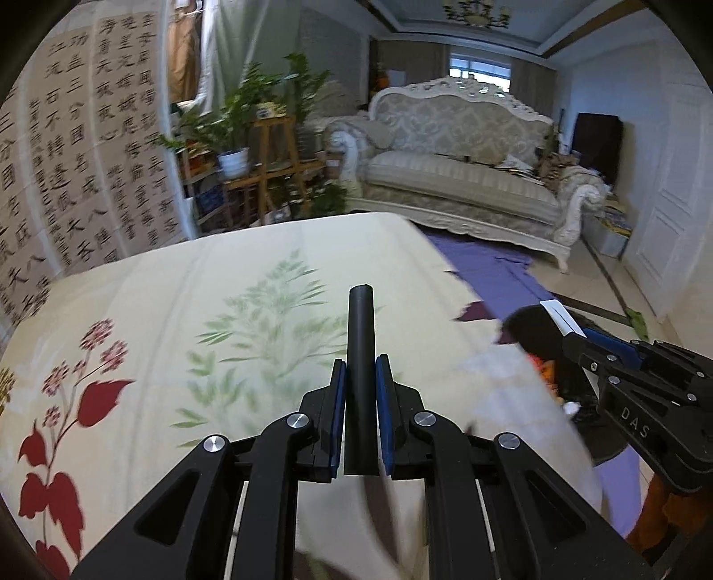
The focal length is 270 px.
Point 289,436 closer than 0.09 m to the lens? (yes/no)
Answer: Yes.
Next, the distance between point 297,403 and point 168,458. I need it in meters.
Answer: Approx. 0.111 m.
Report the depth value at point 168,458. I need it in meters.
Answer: Approx. 0.135 m.
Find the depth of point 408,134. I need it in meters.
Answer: Approx. 1.871 m.
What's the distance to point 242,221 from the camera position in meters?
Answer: Approx. 1.545 m.
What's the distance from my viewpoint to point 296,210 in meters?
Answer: Approx. 1.515 m.
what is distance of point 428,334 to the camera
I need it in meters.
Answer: Approx. 0.237 m.
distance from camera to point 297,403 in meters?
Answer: Approx. 0.184 m.
